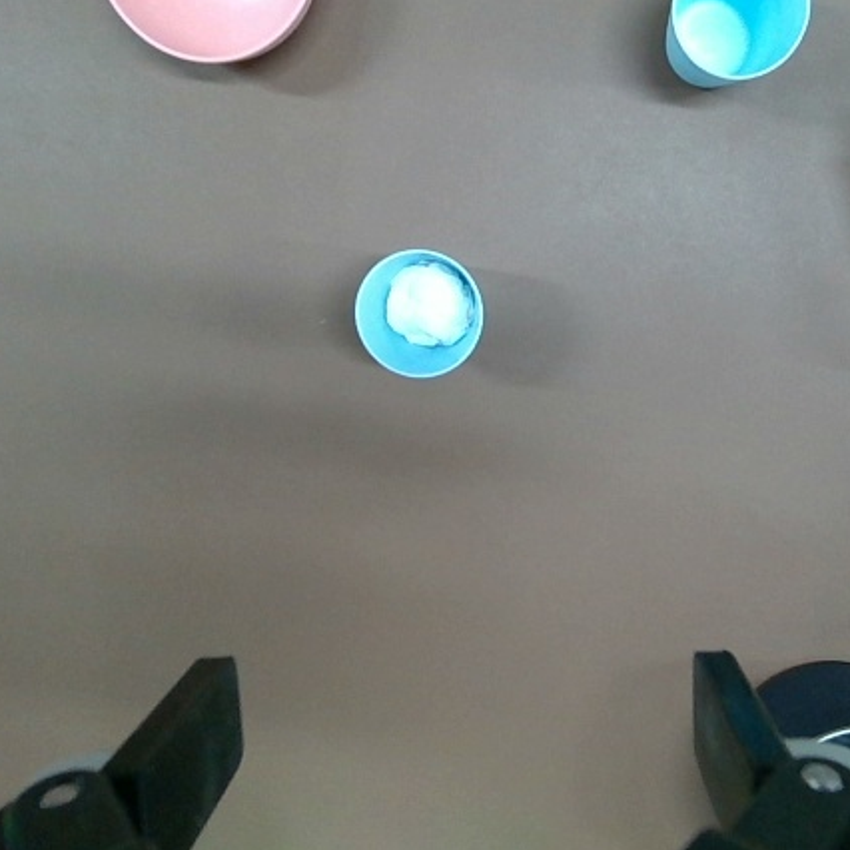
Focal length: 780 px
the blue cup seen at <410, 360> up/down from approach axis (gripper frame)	up by 3.4 centimeters
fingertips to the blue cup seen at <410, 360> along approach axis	35.6 centimeters
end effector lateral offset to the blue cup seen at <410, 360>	left by 5.9 centimeters
